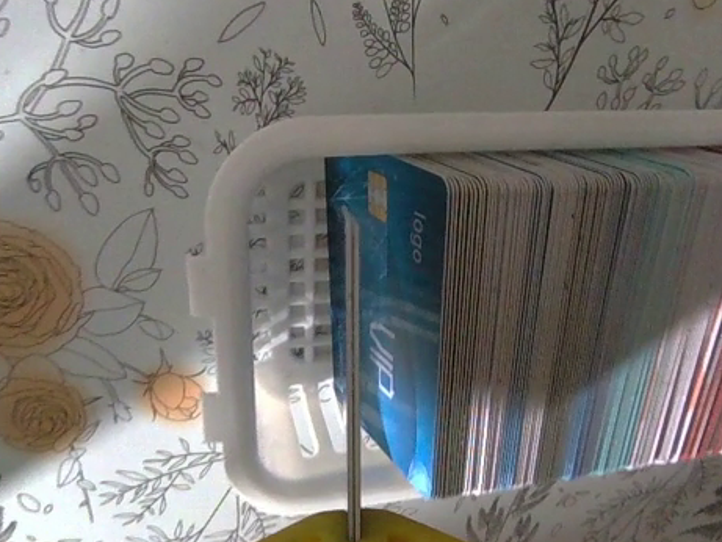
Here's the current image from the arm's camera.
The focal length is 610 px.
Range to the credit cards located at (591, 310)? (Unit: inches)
Approximately 5.5 inches.
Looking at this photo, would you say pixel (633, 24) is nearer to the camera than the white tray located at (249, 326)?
no
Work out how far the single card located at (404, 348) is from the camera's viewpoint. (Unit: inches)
5.7 inches, roughly.
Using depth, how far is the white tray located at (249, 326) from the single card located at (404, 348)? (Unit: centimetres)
I get 3.7 centimetres.
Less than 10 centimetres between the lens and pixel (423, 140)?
no
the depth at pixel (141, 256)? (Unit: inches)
About 6.5 inches.
